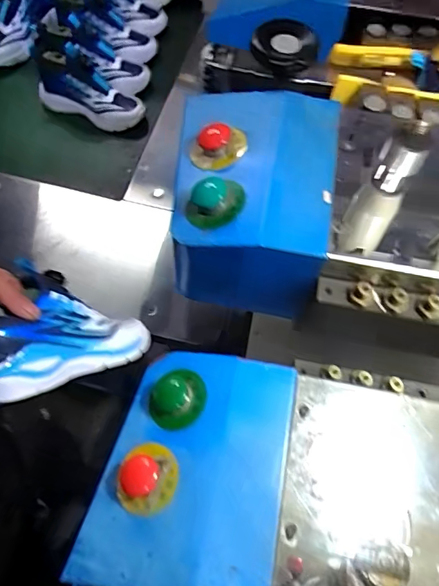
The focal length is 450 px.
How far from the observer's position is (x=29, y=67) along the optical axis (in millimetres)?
930

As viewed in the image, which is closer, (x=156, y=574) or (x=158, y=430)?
(x=156, y=574)

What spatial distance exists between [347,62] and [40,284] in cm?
44.6

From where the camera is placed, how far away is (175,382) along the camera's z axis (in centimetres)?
42.7

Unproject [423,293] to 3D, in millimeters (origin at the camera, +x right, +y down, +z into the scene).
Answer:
(188, 1, 415)

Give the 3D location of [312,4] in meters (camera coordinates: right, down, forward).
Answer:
(0.114, -0.354, 0.552)

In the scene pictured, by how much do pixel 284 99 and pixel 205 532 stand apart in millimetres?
425

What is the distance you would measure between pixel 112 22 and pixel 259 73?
0.58 meters

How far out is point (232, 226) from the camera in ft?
1.36

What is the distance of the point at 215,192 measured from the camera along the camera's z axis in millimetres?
415

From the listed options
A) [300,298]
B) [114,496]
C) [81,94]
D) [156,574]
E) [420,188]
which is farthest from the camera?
[81,94]

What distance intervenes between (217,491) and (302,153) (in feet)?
1.07

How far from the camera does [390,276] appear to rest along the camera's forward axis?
16.07 inches

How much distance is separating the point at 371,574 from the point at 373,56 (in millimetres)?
535

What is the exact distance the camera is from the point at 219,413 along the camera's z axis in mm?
418

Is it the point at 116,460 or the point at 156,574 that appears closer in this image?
the point at 156,574

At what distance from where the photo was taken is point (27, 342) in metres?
0.45

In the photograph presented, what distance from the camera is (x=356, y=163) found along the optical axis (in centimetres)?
73.2

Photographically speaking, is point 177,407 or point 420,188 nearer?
point 177,407

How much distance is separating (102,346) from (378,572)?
341 mm

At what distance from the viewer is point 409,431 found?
0.41 meters

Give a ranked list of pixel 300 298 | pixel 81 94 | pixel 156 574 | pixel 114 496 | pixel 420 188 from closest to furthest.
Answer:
pixel 156 574 < pixel 114 496 < pixel 300 298 < pixel 420 188 < pixel 81 94

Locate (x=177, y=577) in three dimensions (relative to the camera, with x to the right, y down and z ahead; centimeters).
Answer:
(-3.3, 22.4, 35.5)
